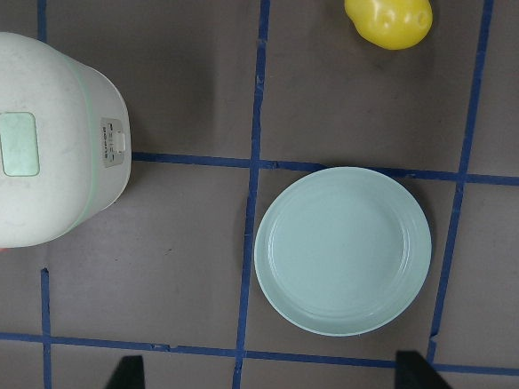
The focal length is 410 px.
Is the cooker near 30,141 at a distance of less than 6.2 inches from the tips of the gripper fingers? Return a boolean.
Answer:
False
